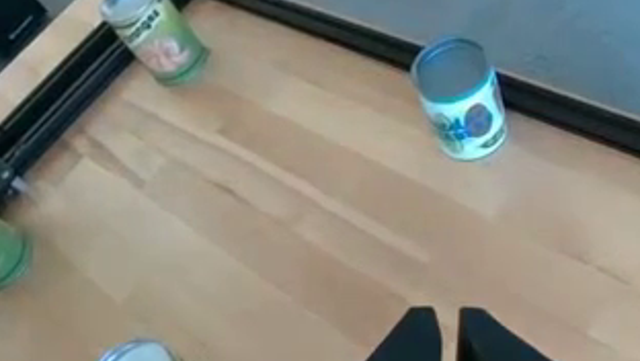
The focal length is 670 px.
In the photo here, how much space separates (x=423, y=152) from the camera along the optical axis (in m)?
0.584

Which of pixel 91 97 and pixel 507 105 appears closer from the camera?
pixel 507 105

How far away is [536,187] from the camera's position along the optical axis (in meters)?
0.521

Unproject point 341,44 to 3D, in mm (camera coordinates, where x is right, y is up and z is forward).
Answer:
(25, 141, 700)

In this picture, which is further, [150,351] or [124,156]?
[124,156]

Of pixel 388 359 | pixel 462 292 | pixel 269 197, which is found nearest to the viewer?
pixel 388 359

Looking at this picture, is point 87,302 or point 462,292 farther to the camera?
point 87,302

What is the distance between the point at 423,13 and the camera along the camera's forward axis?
6.373 ft

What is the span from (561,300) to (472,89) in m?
0.171

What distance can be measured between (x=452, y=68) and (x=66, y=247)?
428mm

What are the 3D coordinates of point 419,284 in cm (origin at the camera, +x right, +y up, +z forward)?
(7.9, -8.2, 51.5)

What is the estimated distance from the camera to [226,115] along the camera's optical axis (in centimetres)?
71.1

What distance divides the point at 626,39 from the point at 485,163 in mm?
1285

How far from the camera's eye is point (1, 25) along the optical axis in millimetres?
2636

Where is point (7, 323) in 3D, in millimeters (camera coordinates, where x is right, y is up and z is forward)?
(-300, -139, 669)

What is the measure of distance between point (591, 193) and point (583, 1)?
1422mm

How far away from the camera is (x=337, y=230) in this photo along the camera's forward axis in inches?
22.60

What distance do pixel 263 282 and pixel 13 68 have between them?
54.7cm

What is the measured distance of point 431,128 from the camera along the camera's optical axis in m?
0.596

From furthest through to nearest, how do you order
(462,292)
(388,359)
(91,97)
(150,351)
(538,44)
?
(538,44)
(91,97)
(462,292)
(150,351)
(388,359)

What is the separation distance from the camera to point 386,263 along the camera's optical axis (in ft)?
1.763

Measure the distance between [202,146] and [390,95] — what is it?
20.4 cm

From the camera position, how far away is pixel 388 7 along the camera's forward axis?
201.6 cm
